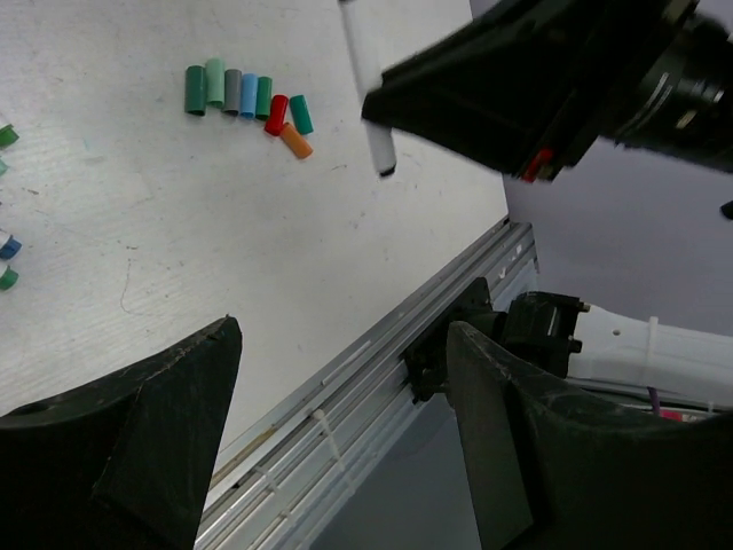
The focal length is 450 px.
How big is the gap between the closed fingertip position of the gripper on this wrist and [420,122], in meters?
0.120

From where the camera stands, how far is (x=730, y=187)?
0.569m

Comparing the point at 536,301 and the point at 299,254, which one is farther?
the point at 536,301

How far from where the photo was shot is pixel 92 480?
0.227ft

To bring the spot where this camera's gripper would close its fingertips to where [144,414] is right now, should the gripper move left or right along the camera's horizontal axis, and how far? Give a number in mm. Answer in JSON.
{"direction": "left", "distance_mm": 36}

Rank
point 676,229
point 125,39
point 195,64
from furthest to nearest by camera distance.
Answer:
point 676,229 > point 195,64 > point 125,39

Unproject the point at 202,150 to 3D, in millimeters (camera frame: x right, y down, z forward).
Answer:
(-107, -88, 308)

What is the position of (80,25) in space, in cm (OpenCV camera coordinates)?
(-15.6, -14.3, 25.0)

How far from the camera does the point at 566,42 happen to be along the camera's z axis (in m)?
0.179

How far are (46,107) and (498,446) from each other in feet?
0.904

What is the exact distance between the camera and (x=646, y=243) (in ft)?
2.162

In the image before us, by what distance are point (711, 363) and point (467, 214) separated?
0.309 meters

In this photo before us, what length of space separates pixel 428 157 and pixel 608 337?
0.270 m

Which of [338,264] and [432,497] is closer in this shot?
[338,264]

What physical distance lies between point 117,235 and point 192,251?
49mm

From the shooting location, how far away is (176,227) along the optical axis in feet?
0.965

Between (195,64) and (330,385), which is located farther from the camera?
(330,385)

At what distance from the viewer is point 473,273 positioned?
609mm

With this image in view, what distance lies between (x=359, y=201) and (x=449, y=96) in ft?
0.749

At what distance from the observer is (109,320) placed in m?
0.263

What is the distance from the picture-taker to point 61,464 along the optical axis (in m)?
0.062

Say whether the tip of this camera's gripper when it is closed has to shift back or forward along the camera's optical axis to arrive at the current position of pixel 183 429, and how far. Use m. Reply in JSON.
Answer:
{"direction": "back", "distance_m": 0.045}

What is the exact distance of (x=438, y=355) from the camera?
52.5 centimetres

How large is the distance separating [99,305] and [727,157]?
34.5 cm

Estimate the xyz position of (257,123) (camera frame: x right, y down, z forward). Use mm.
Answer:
(-77, -119, 342)

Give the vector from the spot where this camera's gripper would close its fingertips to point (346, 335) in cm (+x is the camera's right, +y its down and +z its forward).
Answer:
(-0.5, 3.5, 27.0)

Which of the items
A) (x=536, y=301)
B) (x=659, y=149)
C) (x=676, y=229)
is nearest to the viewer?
(x=659, y=149)
